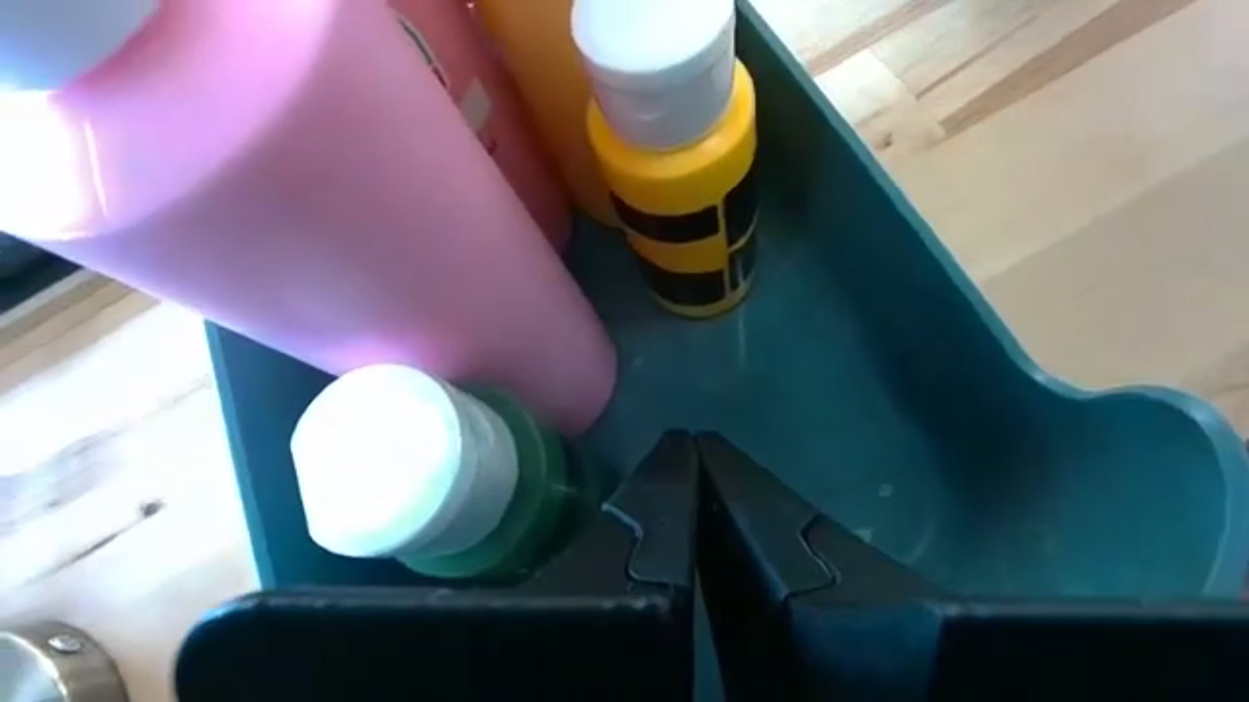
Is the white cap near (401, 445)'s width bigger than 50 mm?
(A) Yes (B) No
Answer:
B
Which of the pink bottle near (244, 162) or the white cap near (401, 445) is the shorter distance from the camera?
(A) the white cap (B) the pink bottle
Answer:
B
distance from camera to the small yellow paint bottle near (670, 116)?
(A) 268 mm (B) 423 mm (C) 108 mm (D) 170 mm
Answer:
C
